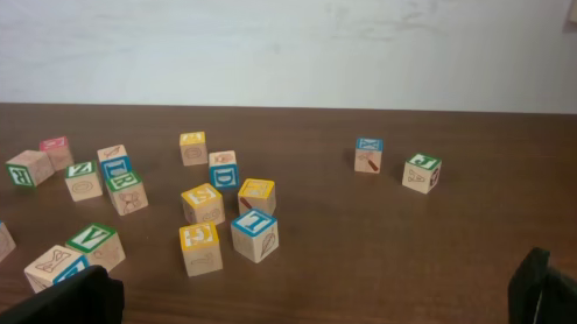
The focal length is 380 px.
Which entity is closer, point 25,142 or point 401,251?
point 401,251

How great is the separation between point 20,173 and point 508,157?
0.593 m

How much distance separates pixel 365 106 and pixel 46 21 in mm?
528

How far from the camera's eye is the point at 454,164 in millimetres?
467

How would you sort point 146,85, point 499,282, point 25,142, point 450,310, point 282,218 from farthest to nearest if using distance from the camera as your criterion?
point 146,85 > point 25,142 > point 282,218 > point 499,282 > point 450,310

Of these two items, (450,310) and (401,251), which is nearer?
(450,310)

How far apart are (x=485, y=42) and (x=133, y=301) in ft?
1.826

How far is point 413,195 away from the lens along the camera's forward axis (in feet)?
1.360

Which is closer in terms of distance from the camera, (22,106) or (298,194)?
(298,194)

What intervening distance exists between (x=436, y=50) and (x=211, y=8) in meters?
0.343

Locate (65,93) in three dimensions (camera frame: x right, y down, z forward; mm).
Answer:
(-389, -119, 661)

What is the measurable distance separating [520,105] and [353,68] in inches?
10.75

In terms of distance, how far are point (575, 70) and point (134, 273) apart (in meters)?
0.648

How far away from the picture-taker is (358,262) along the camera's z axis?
1.091ft

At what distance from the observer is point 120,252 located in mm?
338

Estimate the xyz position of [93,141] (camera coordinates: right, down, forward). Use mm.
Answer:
(-278, -29, 544)

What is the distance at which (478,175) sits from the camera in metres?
0.445

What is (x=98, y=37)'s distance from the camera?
601mm

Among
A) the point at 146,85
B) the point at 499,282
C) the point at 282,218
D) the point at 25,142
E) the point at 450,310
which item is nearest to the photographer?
the point at 450,310

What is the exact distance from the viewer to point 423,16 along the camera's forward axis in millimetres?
534

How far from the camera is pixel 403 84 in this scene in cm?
59.1

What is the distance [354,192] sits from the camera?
42.2 cm

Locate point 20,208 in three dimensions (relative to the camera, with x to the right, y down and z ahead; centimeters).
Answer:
(-28.9, 5.0, 41.2)
